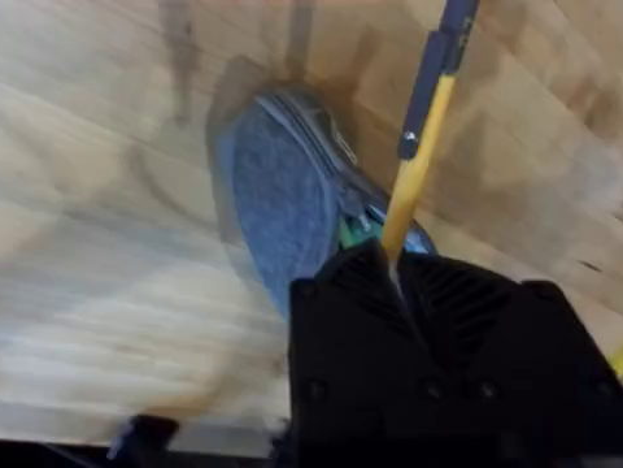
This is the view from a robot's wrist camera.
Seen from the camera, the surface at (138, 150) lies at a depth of 30.0 centimeters.
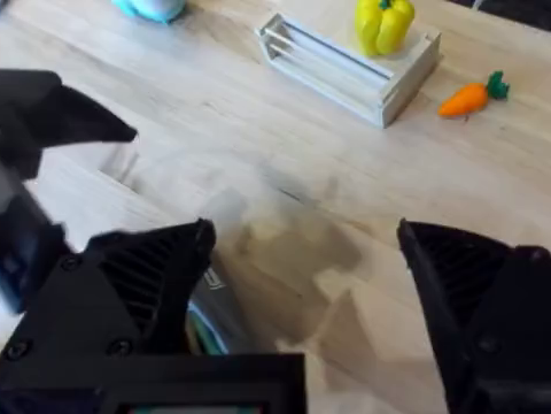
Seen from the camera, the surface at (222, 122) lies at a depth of 54.9 centimeters.
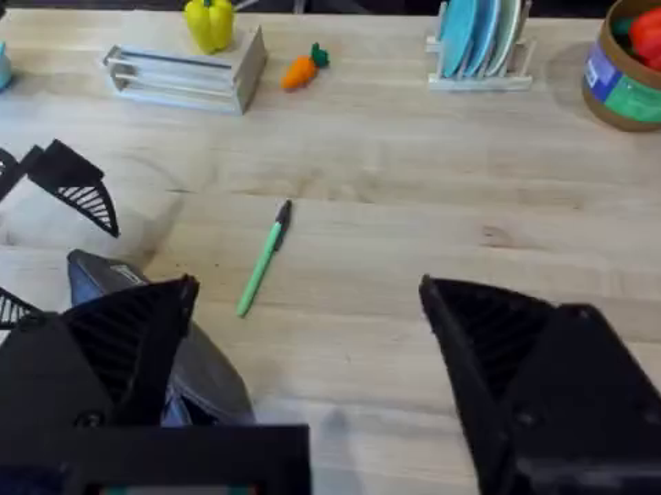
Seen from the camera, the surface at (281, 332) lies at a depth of 52.6 centimeters.
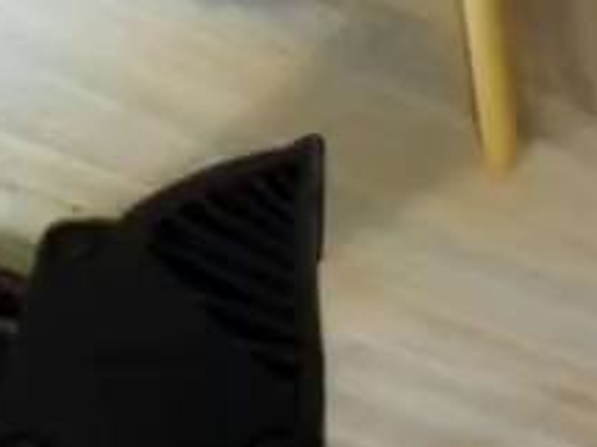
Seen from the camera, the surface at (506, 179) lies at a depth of 29.3 centimeters.
